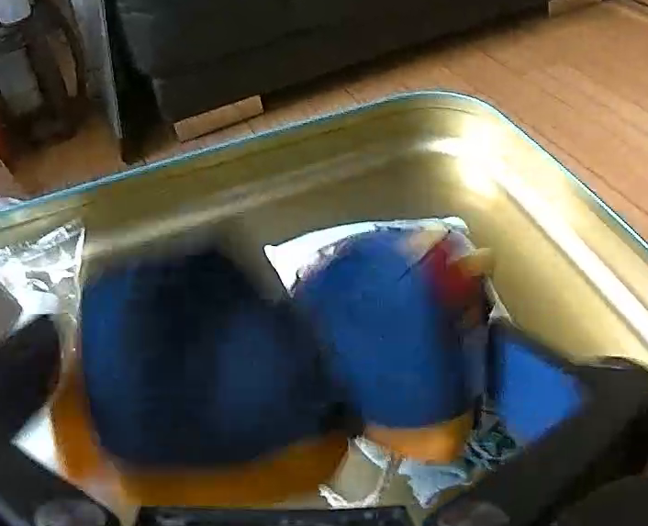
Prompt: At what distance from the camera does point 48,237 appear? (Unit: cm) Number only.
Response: 29.4

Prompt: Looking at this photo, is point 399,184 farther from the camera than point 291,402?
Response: Yes

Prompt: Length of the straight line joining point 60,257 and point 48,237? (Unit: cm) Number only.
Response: 1.5

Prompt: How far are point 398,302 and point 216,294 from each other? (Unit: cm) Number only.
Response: 3.0

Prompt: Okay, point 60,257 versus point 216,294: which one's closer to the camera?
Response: point 216,294

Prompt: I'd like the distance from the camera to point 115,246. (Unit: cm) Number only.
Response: 30.1

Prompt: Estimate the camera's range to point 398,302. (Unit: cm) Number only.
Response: 11.3

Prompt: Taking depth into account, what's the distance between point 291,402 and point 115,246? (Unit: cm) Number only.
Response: 21.4

